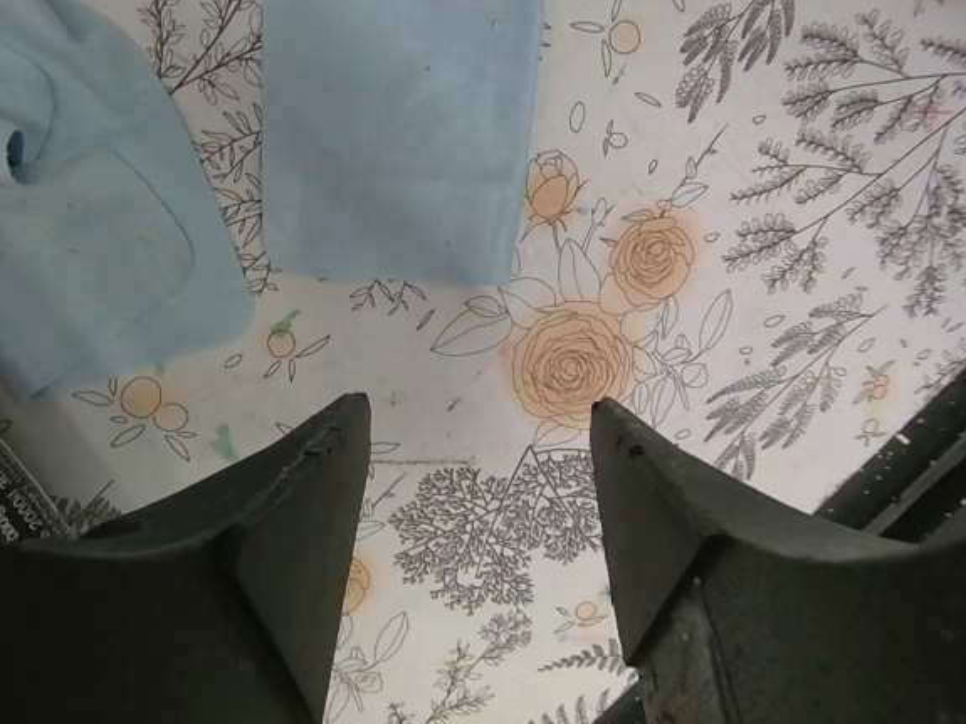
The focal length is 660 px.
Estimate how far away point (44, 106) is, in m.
0.167
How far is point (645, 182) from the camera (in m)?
0.197
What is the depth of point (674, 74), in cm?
19.0
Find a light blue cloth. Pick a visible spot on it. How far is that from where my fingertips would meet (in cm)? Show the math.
Where the fingertips would meet: at (477, 412), depth ≈ 14.9 cm
Light blue cloth: at (404, 22), depth ≈ 17.6 cm
Forward = object depth - fingertip depth = 17.6 - 14.9 = 2.7 cm
Right of the fingertips ≈ -2.0 cm
Down from the fingertips ≈ -10.1 cm
Total distance = √(forward² + right² + down²) = √(2.7² + (-2.0)² + (-10.1)²) = 10.6 cm
